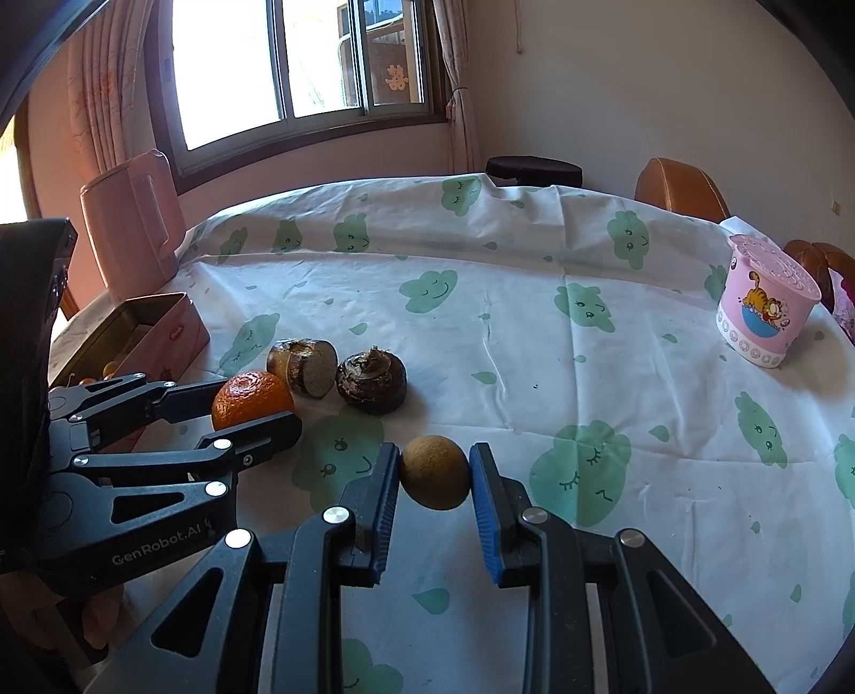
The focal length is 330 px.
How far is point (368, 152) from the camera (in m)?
1.423
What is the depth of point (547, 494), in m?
0.129
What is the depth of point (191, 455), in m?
0.091
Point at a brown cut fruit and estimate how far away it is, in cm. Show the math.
Location: (307, 364)
Opposite edges: (297, 392), (305, 339)
Size in the image = √((305 − 297)² + (392 − 339)²) = 54 px
Actual size ≈ 2.9 cm
Depth = focal length × actual size / size in the image = 330 × 2.9 / 54 = 17.7 cm
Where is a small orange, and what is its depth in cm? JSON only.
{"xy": [250, 396], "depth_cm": 14.0}
